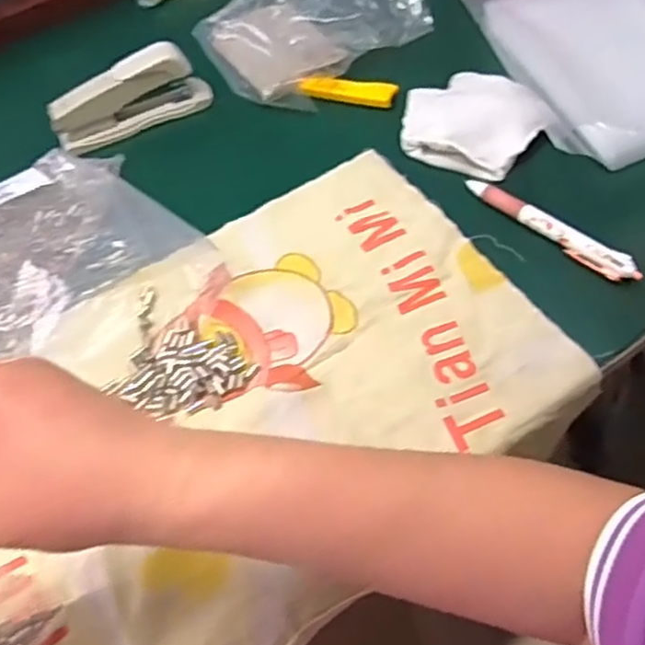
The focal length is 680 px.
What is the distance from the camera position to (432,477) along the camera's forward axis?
0.290 metres

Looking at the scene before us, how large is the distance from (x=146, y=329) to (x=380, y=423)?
0.582 feet

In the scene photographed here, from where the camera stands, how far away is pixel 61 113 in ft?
1.903

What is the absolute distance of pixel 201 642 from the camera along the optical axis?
368 millimetres

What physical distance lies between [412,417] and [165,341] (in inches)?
6.84

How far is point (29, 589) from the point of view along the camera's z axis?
1.340 ft

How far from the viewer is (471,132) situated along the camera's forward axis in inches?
19.92

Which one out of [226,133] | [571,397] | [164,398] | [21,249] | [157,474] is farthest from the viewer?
[226,133]

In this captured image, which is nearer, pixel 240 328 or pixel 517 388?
pixel 517 388

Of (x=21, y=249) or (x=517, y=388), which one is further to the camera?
(x=21, y=249)

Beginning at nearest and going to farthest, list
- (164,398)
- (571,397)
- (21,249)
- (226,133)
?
1. (571,397)
2. (164,398)
3. (21,249)
4. (226,133)

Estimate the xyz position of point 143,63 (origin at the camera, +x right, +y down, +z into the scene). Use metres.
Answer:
(-0.140, -0.211, 0.572)

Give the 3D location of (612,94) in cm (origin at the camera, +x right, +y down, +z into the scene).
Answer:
(23.7, -18.8, 52.1)

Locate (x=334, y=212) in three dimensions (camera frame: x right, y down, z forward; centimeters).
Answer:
(1.1, -8.3, 50.8)

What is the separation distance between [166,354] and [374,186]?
0.191 metres

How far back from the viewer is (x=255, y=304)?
0.479m

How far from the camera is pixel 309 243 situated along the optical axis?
0.498 m

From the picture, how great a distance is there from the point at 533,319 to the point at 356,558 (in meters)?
0.207

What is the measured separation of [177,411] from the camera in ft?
1.468

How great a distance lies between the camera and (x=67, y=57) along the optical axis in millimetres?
791

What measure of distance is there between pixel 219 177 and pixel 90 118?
184 millimetres

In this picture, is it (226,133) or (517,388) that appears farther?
(226,133)

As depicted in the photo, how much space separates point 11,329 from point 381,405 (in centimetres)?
25.1
